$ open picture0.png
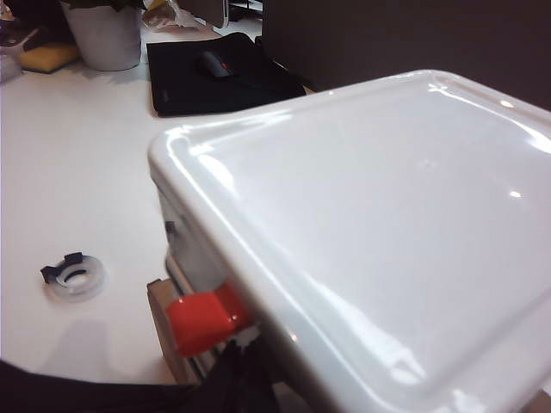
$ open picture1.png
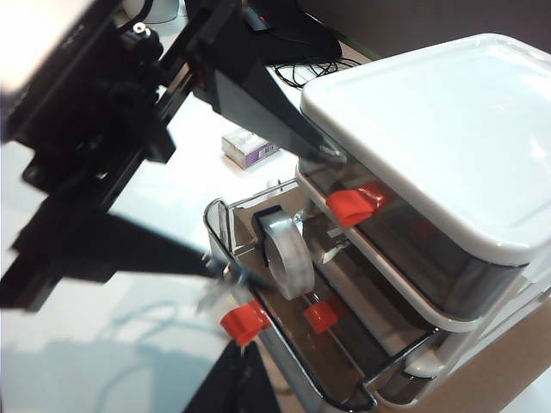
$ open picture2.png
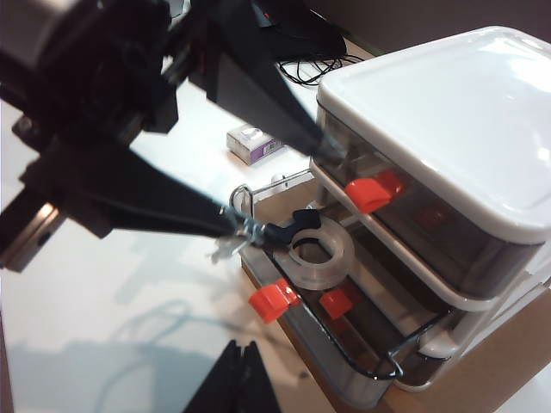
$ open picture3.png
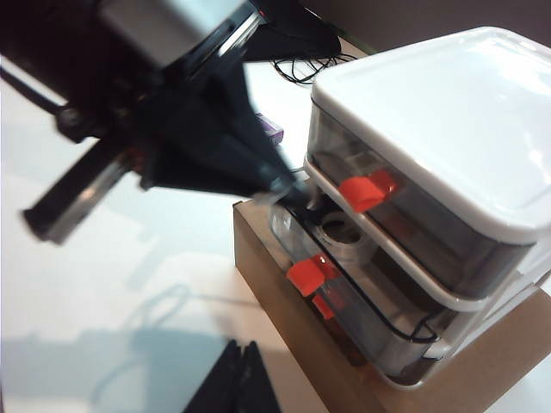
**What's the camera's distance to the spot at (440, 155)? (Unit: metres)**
0.159 m

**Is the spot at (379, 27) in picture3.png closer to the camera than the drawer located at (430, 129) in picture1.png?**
nope

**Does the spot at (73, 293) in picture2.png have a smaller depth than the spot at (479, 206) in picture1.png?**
nope

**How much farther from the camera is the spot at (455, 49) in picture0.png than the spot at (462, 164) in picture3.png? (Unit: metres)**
0.343 m

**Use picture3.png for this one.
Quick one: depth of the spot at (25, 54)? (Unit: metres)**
0.165 m

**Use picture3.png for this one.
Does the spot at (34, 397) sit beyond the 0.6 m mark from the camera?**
nope

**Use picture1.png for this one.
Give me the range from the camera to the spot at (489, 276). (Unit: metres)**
0.141 m

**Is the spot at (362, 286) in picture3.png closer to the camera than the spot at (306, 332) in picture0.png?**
nope

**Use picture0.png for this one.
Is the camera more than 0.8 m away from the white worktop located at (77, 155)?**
nope

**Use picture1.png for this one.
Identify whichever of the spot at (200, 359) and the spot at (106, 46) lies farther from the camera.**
the spot at (200, 359)

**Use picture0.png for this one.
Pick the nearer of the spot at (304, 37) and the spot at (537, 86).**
the spot at (537, 86)

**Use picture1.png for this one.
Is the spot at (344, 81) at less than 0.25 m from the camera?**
yep

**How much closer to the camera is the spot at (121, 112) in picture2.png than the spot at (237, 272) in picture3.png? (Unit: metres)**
0.243 m

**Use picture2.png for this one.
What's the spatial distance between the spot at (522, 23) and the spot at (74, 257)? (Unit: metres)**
0.622 m

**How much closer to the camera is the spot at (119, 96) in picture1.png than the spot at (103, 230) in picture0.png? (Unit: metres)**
0.288 m

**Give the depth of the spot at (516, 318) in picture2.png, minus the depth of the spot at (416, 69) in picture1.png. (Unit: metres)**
0.071 m

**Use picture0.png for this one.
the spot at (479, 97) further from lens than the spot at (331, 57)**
nope

